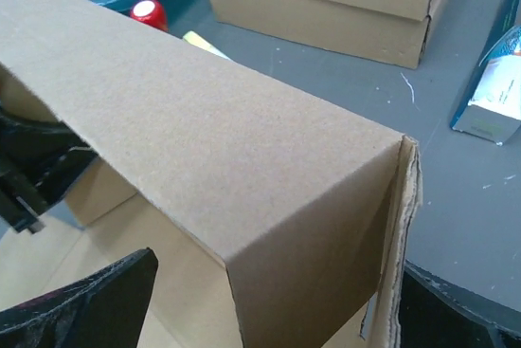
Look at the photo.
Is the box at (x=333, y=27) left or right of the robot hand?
right
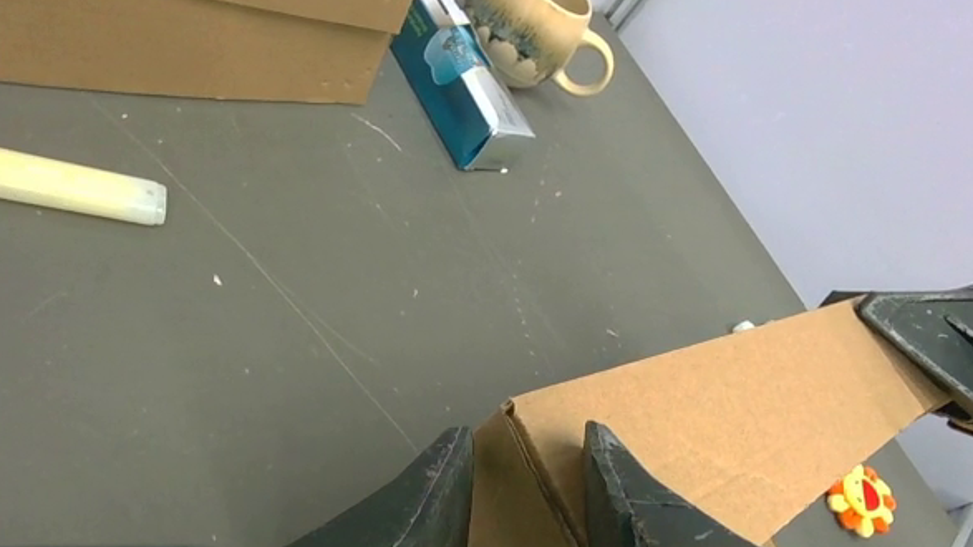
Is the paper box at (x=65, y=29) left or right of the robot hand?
left
